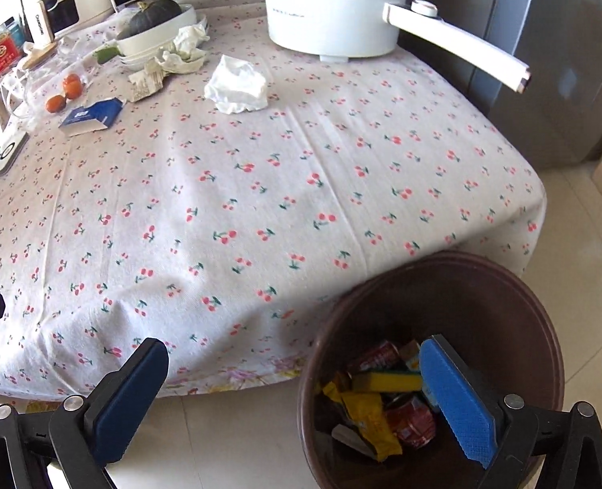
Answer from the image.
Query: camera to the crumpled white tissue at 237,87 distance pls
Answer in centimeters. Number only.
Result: 27.2
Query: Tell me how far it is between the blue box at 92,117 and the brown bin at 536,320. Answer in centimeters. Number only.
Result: 58.8
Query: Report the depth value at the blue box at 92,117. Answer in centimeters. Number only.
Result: 29.5
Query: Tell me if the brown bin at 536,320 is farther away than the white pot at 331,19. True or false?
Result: False
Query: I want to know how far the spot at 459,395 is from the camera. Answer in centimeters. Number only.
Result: 7.2
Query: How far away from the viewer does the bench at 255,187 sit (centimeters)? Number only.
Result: 23.8
